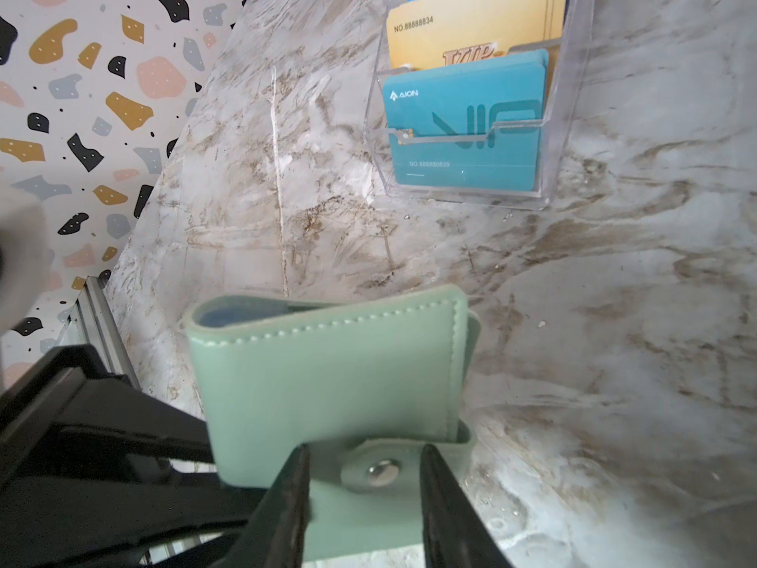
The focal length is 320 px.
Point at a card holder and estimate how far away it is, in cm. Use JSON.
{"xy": [347, 377], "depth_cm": 8.4}
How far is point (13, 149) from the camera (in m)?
0.408
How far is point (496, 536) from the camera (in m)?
0.148
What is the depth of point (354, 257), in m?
0.233
